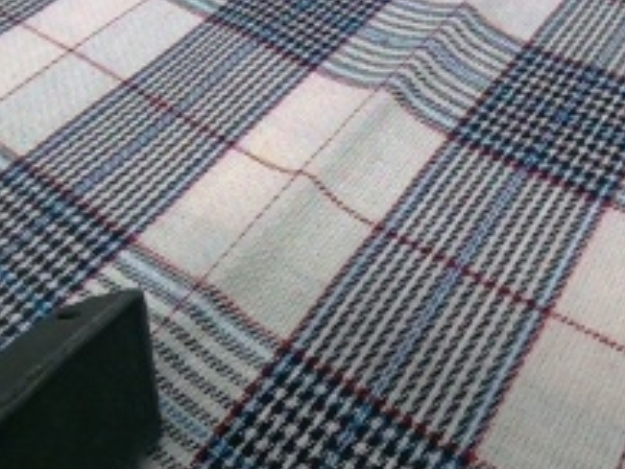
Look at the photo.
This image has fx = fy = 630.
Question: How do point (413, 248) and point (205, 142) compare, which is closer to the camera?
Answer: point (413, 248)

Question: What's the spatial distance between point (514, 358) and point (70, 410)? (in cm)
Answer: about 6.4 centimetres

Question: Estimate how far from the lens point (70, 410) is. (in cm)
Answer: about 6.8 centimetres

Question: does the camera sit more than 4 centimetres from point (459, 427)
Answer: yes

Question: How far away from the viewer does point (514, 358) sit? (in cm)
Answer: about 9.6 centimetres

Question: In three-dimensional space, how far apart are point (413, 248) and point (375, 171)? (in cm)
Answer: about 2.0 centimetres

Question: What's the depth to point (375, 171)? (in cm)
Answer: about 12.4 centimetres

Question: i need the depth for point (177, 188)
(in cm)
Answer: about 12.6 centimetres

